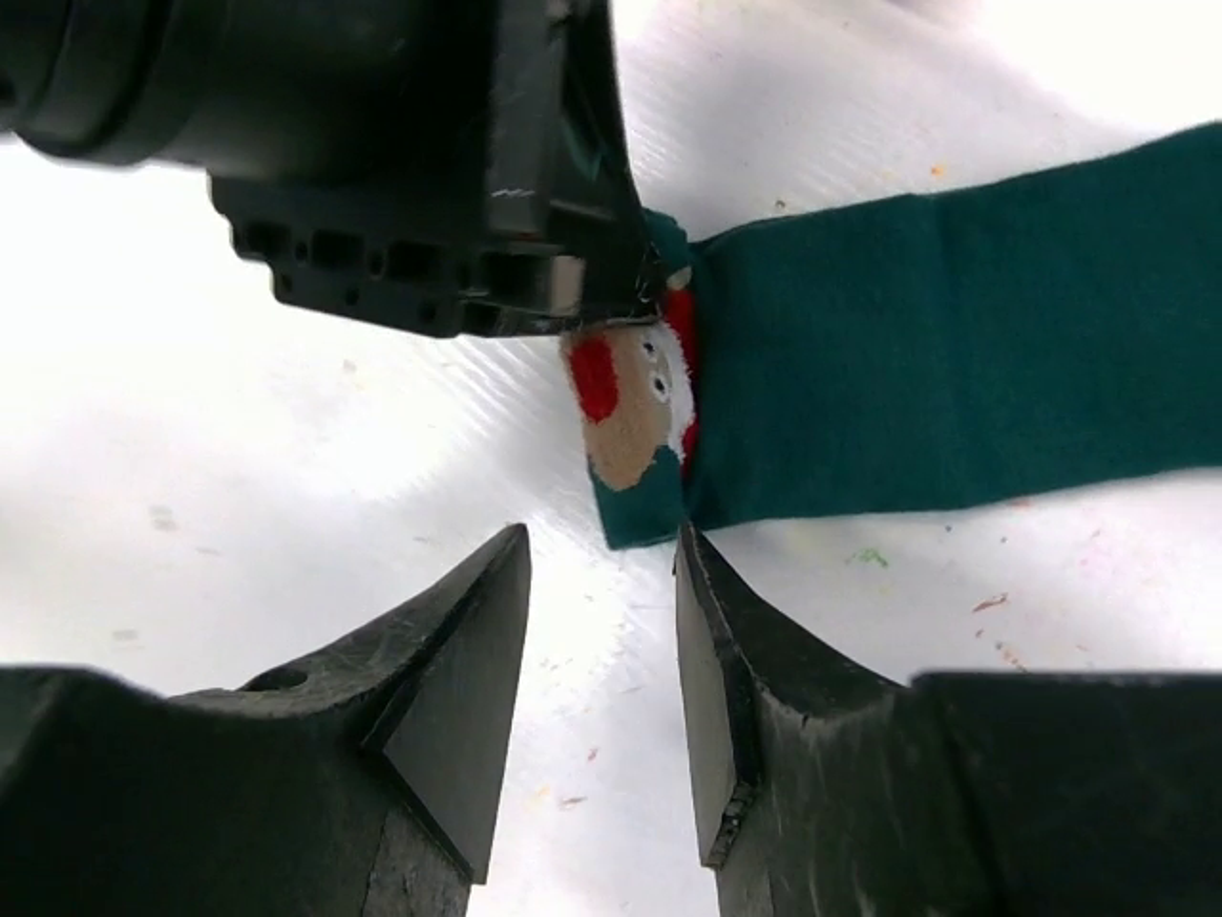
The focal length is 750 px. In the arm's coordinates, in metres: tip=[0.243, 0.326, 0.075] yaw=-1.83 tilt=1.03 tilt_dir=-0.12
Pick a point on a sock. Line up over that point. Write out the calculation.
Sock: pixel (1007, 339)
Spot straight below the gripper: (659, 551)
Gap right in the image ≈ 0.092 m
Gap up in the image ≈ 0.054 m
Image right, in the arm's axes = (cos(yaw), sin(yaw)) = (cos(-1.83), sin(-1.83)) = (-0.256, -0.967)
Image up, in the arm's axes = (-sin(yaw), cos(yaw)) = (0.967, -0.256)
Move = gap right × image right + gap up × image up = 0.092 × (-0.256, -0.967) + 0.054 × (0.967, -0.256) = (0.029, -0.103) m
Goal = tip + move = (0.243, 0.326) + (0.029, -0.103) = (0.272, 0.223) m
Distance to move = √(0.029² + (-0.103)²) = 0.107 m
Lined up before the move (within 0.02 m)? 0.107 ≥ 0.02, so no
